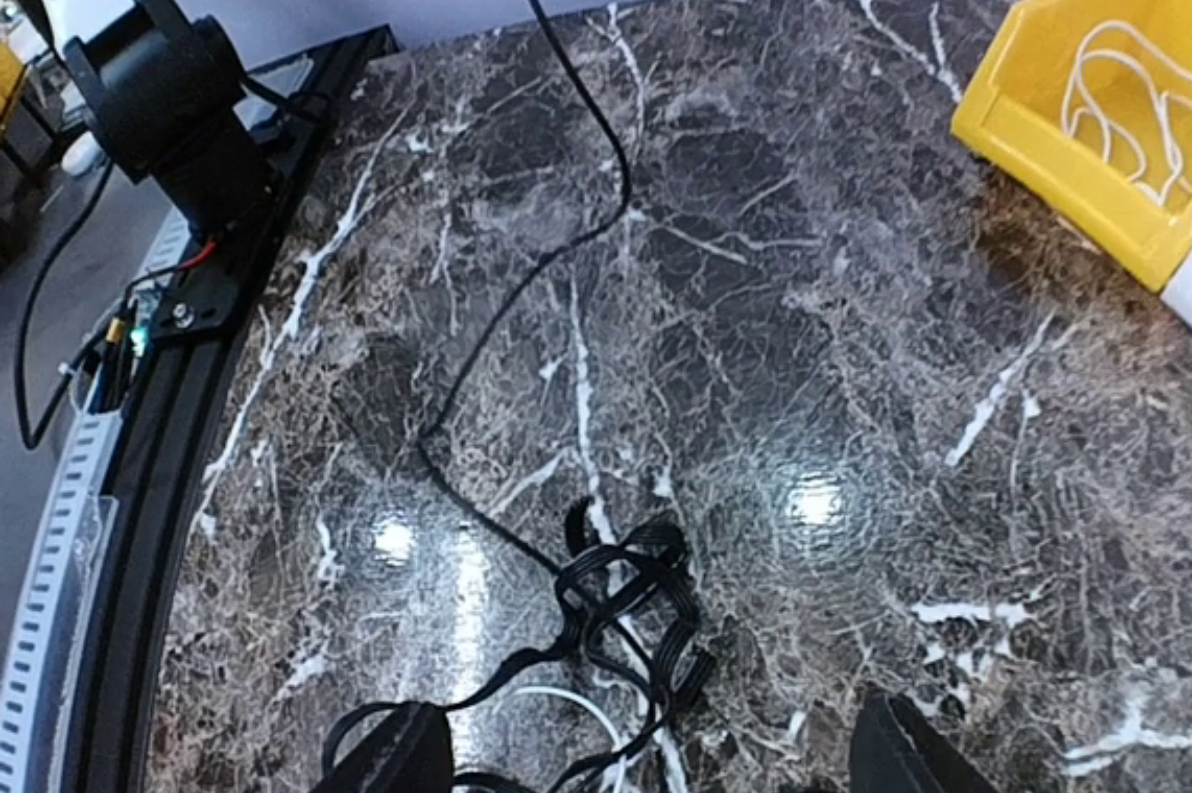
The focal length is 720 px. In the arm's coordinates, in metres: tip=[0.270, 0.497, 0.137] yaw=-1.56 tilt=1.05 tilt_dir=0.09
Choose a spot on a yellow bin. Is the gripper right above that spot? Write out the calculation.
Yellow bin: pixel (1009, 115)
Where the gripper would land: (710, 775)
Gap right in the image ≈ 0.145 m
Gap up in the image ≈ 0.232 m
Image right, in the arm's axes = (cos(yaw), sin(yaw)) = (cos(-1.56), sin(-1.56)) = (0.011, -1.000)
Image up, in the arm's axes = (-sin(yaw), cos(yaw)) = (1.000, 0.011)
Move = gap right · image right + gap up · image up = 0.145 · (0.011, -1.000) + 0.232 · (1.000, 0.011) = (0.234, -0.142) m
Goal = tip + move = (0.270, 0.497) + (0.234, -0.142) = (0.504, 0.355) m
Length of the move = √(0.234² + (-0.142)²) = 0.274 m
Lined up (within 0.02 m)? 0.274 ≥ 0.02, so no
